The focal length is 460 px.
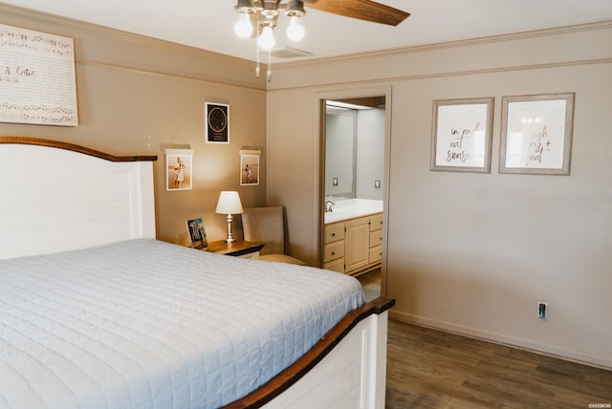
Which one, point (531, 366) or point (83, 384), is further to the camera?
point (531, 366)

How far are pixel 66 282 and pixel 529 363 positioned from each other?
3.00 m

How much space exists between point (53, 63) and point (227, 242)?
1.93m

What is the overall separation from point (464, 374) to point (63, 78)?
10.8 ft

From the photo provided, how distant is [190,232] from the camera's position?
379cm

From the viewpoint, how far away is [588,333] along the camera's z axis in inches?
128

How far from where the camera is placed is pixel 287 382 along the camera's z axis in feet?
5.69

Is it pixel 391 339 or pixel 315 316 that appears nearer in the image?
pixel 315 316

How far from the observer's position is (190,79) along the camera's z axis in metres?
3.89

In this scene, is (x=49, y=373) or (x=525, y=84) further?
(x=525, y=84)

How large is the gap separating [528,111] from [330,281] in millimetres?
2137

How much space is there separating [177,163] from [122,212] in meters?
0.66

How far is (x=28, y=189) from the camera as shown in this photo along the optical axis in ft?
9.34

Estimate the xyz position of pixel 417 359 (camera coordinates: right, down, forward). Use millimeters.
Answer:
(796, 1110, 3318)

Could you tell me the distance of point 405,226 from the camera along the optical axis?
3.97 meters

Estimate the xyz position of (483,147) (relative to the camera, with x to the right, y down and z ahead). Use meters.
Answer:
(1.35, -0.43, 3.55)

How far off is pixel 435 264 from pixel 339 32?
1.98m

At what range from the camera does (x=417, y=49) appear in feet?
12.3

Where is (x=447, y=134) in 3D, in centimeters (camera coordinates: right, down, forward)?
(112, -56, 370)

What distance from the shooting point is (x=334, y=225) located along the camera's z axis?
16.0ft

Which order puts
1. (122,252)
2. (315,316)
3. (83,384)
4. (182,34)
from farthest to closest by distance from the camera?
(182,34)
(122,252)
(315,316)
(83,384)

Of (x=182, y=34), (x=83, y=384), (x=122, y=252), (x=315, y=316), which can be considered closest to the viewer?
(x=83, y=384)

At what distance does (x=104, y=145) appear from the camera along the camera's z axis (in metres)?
3.31
